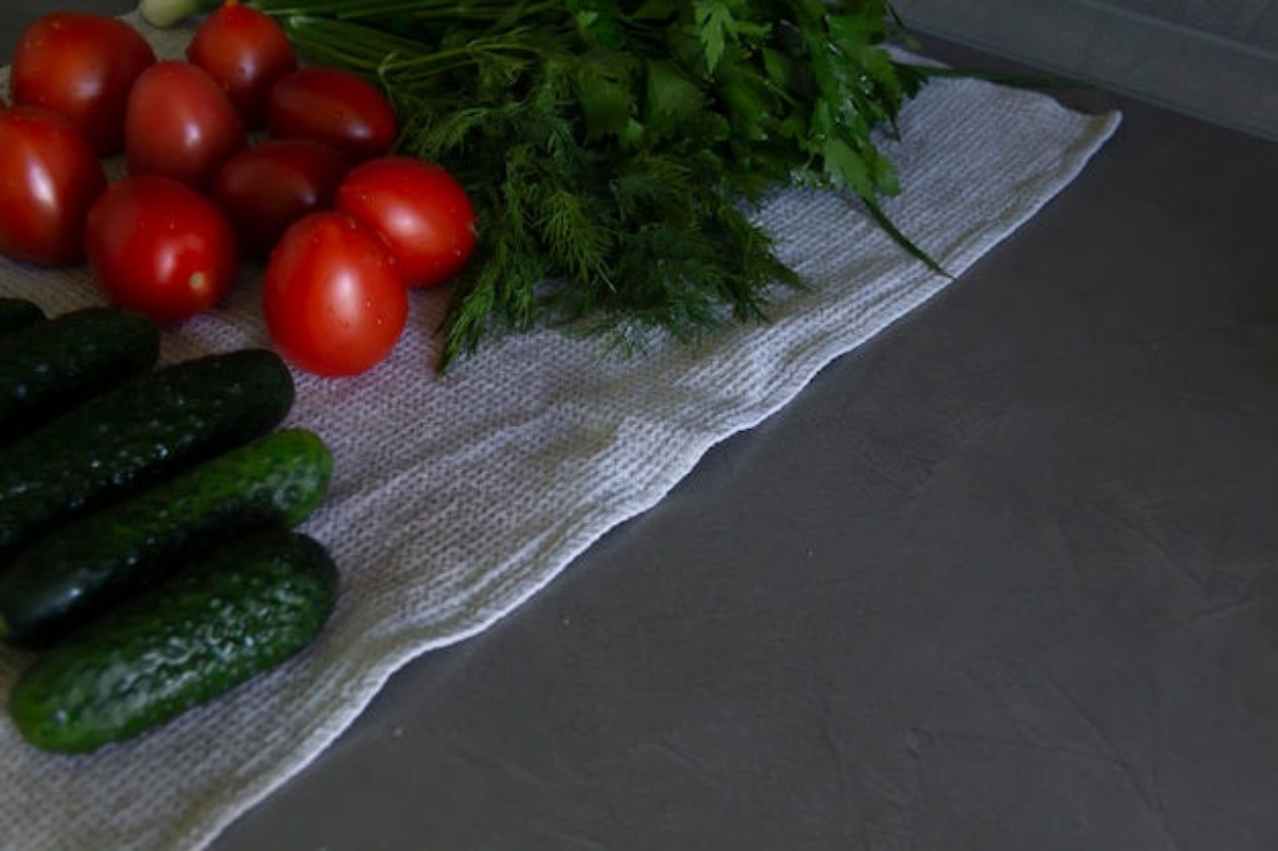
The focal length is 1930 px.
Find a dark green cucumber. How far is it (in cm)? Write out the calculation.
Position in the image: (176, 645)
Edges: (21, 727), (331, 560)
Apparent size = sqrt((331 - 21)^2 + (727 - 560)^2) = 352 px
Actual size ≈ 9.8 cm
Depth = focal length * actual size / apparent size = 1930 * 9.8 / 352 = 53.7 cm
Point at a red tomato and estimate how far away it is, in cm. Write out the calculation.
Position in the image: (333, 296)
Edges: (319, 213), (348, 374)
Apparent size = sqrt((348 - 319)^2 + (374 - 213)^2) = 164 px
Actual size ≈ 5.4 cm
Depth = focal length * actual size / apparent size = 1930 * 5.4 / 164 = 63.5 cm
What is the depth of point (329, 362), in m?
0.649
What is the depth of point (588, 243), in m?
0.684
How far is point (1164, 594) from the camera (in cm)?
61.0
